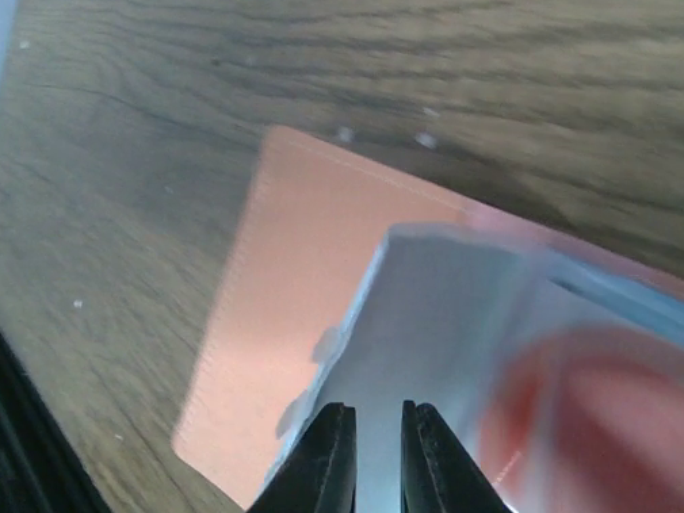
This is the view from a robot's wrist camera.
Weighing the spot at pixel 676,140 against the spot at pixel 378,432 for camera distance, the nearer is the spot at pixel 676,140.
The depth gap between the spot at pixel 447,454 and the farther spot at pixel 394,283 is 7 cm.
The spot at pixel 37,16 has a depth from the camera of 43 cm.
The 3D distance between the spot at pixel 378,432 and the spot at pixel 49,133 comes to 35 cm.
